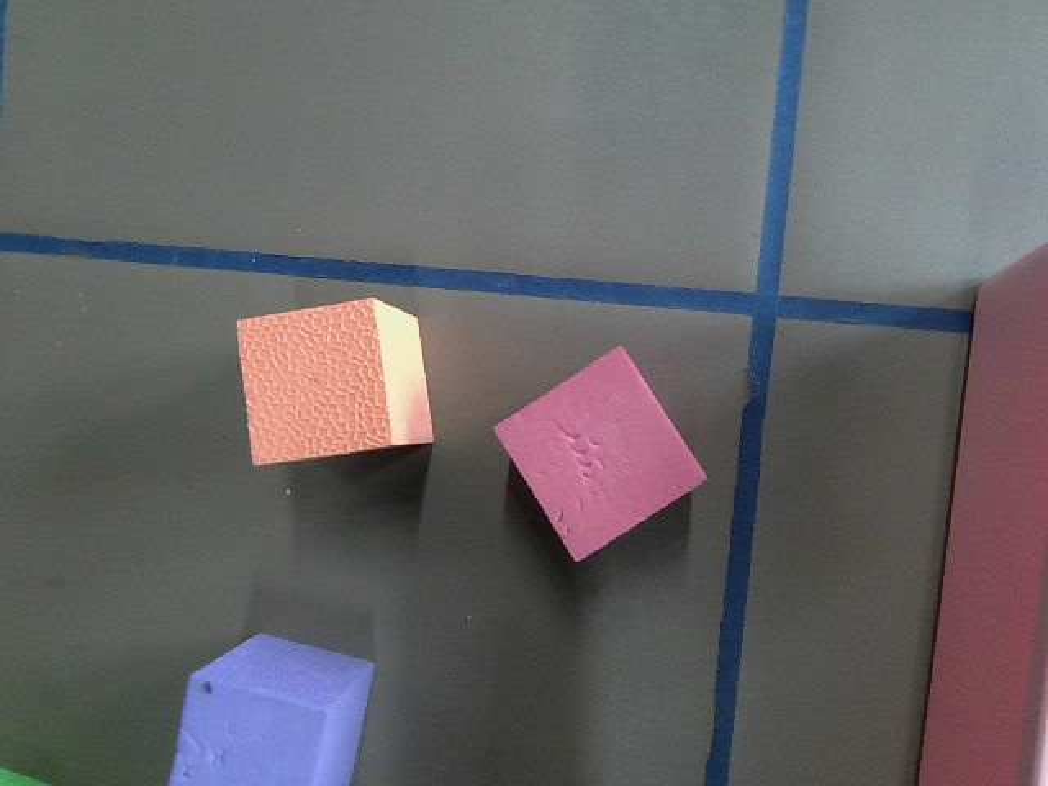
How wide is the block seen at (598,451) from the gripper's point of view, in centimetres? I'd say 5.8 cm.
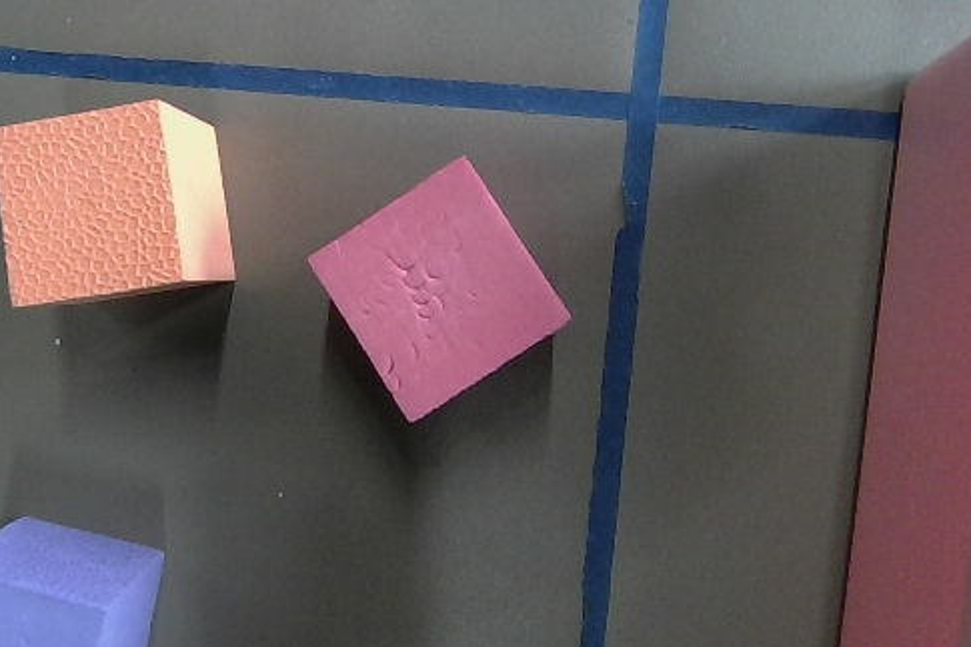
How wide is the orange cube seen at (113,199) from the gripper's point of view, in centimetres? I'd say 7.8 cm.
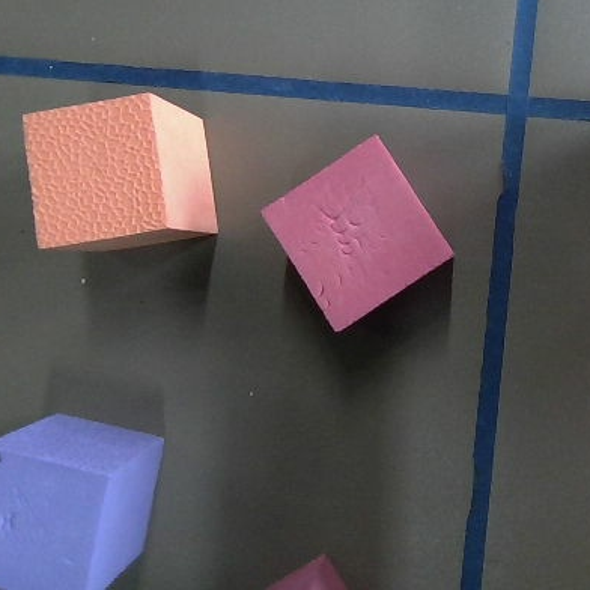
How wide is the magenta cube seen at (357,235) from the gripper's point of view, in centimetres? I'd say 5.9 cm.
